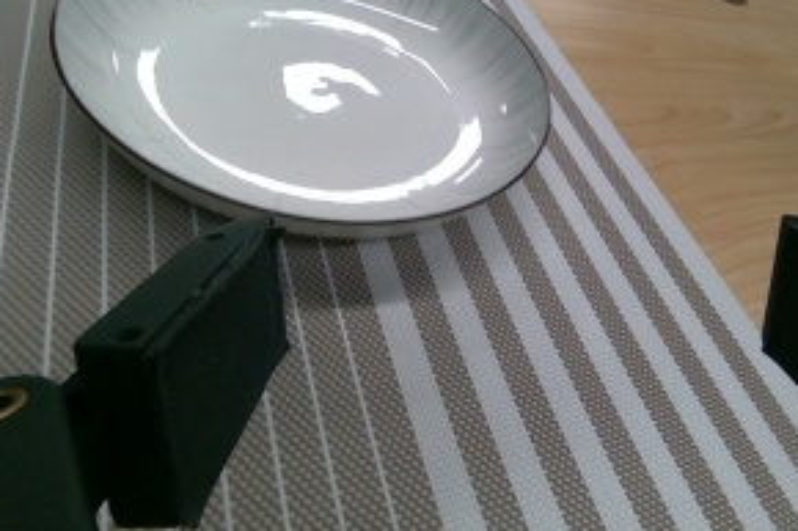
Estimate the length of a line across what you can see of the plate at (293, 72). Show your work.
Real span ≈ 16.9 cm
Edge pixels: (53, 17), (542, 144)
Span in the image = √((542 - 53)² + (144 - 17)²) = 505 px
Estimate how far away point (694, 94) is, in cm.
36.3
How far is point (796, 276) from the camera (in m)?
0.08
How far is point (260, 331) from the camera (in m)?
0.08
